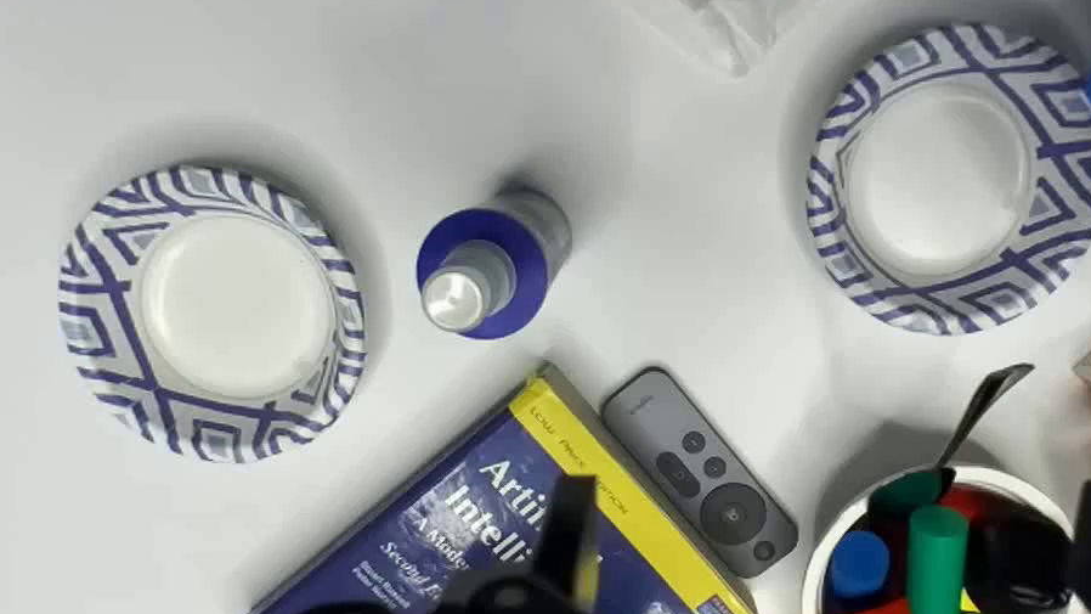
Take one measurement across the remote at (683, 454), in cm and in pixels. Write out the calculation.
Real size ≈ 13.9 cm
Edges: (625, 386), (775, 561)
Size in pixels = √((775 − 625)² + (561 − 386)²) = 230 px
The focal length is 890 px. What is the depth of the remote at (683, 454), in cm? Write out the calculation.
Distance from the camera = focal length × real size / size in pixels = 890 × 13.9 / 230 = 53.8 cm
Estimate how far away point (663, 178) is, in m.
0.47
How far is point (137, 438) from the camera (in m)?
0.50
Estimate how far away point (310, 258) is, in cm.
47.0
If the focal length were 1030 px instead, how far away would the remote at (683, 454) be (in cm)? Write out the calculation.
Distance from the camera = focal length × real size / size in pixels = 1030 × 13.9 / 230 = 62.2 cm
